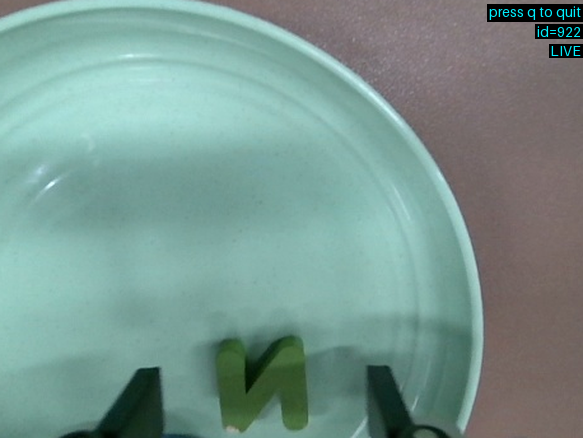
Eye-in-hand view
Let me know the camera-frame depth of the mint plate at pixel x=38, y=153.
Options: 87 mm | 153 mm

153 mm

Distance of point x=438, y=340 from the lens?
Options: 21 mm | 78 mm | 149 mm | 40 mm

149 mm

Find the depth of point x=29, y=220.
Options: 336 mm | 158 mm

158 mm

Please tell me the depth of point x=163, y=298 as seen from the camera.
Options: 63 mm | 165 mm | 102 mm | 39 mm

165 mm

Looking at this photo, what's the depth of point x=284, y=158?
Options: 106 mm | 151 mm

151 mm

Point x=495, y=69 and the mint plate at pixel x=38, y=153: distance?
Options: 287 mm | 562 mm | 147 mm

147 mm

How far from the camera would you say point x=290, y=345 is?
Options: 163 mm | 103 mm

163 mm

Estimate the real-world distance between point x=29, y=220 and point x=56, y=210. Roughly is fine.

10 mm

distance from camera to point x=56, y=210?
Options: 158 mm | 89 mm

158 mm

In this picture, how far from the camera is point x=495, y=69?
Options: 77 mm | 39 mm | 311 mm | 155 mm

155 mm

